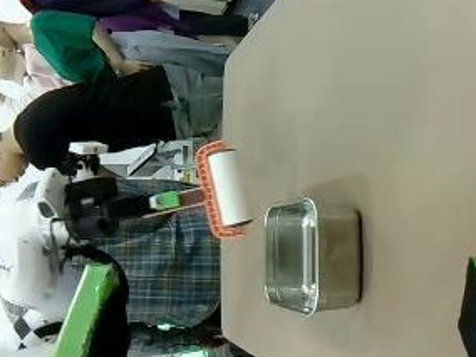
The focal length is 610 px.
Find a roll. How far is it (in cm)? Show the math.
Position in the image: (223, 168)
Edges: (219, 153), (236, 225)
Apparent size = sqrt((236 - 219)^2 + (225 - 153)^2) = 74 px
True size ≈ 9.9 cm
Depth = focal length * true size / apparent size = 610 * 9.9 / 74 = 81.6 cm
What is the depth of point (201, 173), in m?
0.836
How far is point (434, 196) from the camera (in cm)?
51.5
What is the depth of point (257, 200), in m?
1.016
